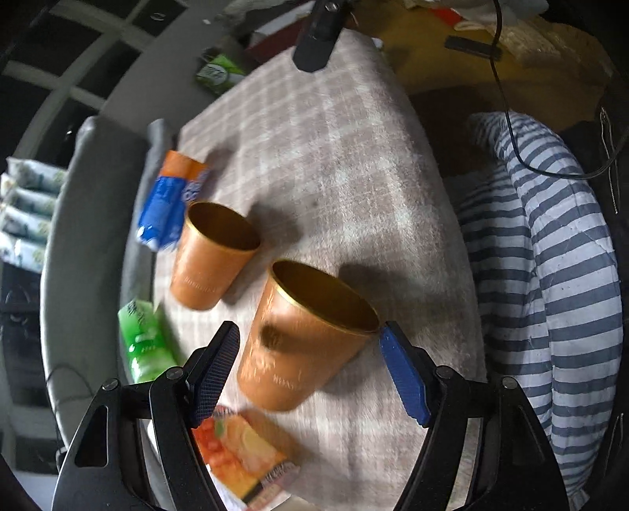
Prompt: The surface at (457, 216) is how far from the surface at (124, 361)?
Response: Estimated: 20.1 in.

Prompt: What's the range from the camera to the surface at (239, 224)?
Response: 8.9 in from the camera.

Prompt: What distance is there between the surface at (239, 224) and the surface at (159, 82)?
Response: Approximately 21.6 in.

Prompt: From this vantage point, how far off is the surface at (344, 61)?
Response: Close to 8.3 in.

Prompt: Checking: how far is the surface at (458, 207) from the surface at (245, 356)?
Response: Estimated: 10.7 in.

